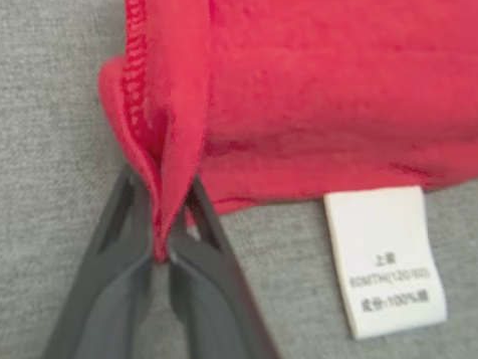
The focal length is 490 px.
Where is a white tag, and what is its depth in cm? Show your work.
Position in the image: (392, 287)
Edge pixels: (371, 190), (400, 329)
Size in the image = sqrt((400 - 371)^2 + (329 - 190)^2) = 142 px
Actual size: about 3.3 cm
Distance = focal length * actual size / size in the image = 490 * 3.3 / 142 = 11.4 cm
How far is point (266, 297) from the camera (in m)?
0.107
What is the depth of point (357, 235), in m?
0.115
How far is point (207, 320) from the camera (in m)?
0.069
